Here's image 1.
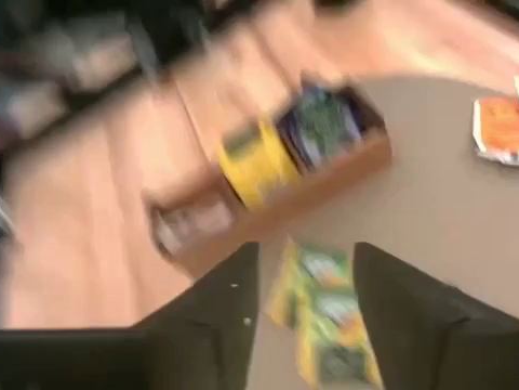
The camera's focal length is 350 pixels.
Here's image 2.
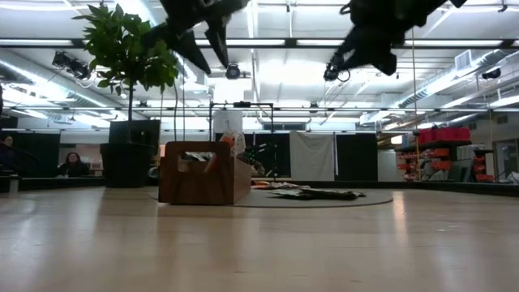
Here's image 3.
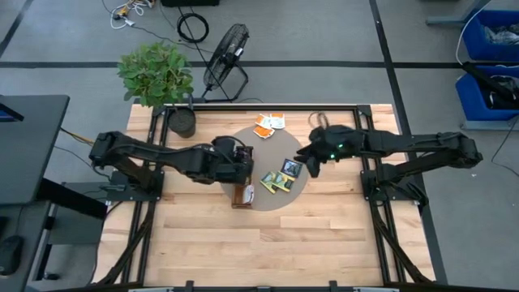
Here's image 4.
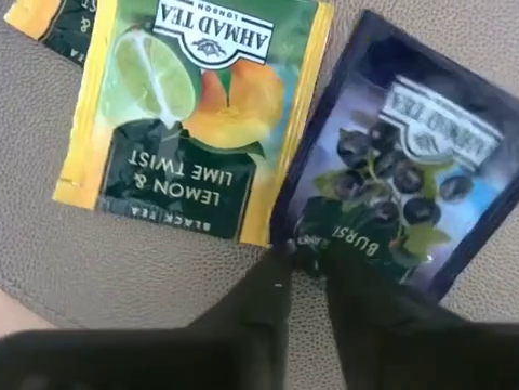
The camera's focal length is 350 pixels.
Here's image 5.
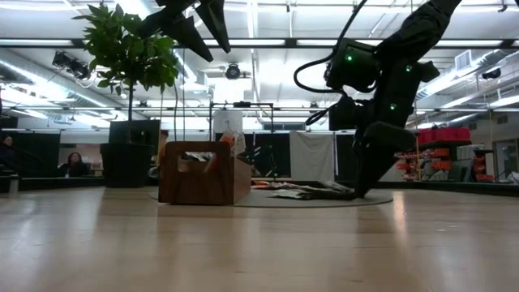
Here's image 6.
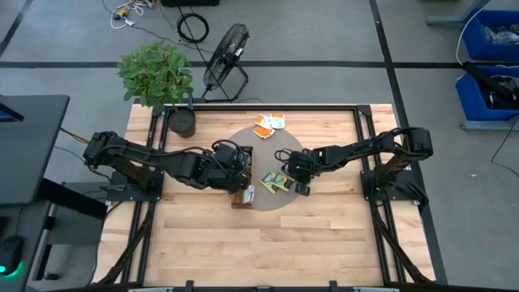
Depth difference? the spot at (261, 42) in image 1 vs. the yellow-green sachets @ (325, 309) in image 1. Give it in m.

0.248

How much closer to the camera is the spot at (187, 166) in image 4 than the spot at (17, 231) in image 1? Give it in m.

0.448

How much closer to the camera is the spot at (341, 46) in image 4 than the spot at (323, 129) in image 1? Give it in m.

0.243

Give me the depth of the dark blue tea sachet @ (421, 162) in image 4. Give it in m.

0.094

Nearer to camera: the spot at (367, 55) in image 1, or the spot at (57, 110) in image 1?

spot at (367, 55) in image 1

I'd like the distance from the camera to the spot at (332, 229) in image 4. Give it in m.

0.097

